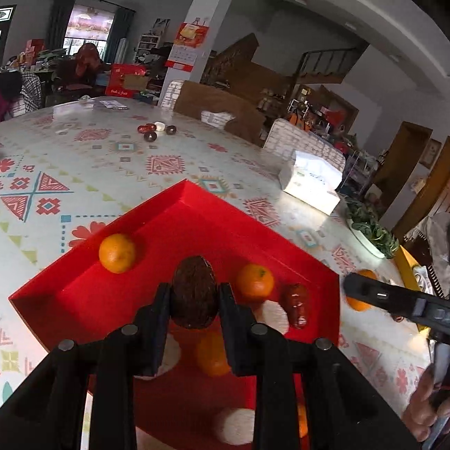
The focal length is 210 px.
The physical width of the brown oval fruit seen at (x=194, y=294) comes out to 2.5 centimeters.
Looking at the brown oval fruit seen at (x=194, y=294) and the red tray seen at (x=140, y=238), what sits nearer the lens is the brown oval fruit.
